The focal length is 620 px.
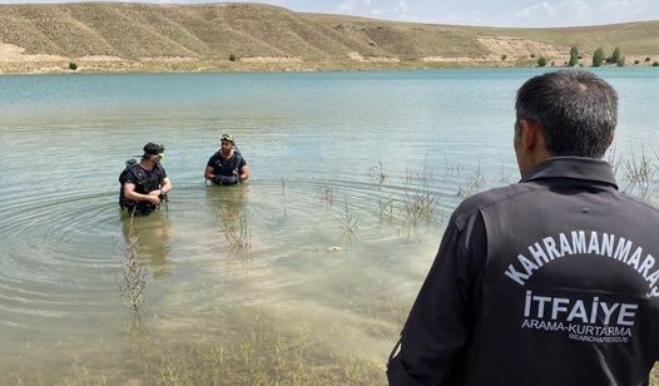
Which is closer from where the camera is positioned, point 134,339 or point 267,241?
point 134,339

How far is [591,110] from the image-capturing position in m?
1.91

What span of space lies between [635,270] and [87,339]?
17.8 ft

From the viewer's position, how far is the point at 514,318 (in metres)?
1.85

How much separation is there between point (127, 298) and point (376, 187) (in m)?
6.96

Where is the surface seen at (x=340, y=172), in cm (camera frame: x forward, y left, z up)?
(1465, -25, 48)

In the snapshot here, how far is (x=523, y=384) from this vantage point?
6.18ft

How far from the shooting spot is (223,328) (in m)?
6.15

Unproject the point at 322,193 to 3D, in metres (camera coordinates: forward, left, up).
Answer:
(12.39, 0.14, -0.01)

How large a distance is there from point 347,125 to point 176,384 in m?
19.1

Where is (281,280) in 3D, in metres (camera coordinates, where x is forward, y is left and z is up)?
(7.62, 0.60, -1.07)

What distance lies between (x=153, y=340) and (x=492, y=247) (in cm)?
484

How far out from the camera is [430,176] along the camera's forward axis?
1406 cm

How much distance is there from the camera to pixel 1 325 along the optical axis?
6316 millimetres

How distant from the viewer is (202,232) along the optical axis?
9940 mm

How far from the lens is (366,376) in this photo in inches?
202

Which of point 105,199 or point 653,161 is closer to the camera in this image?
point 105,199

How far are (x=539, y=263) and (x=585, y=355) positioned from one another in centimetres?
33

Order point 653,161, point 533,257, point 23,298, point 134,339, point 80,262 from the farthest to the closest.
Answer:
point 653,161 > point 80,262 > point 23,298 > point 134,339 > point 533,257

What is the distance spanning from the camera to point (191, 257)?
8629mm

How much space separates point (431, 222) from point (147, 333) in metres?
5.54

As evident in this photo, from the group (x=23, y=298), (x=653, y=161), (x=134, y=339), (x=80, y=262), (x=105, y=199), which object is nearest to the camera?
(x=134, y=339)
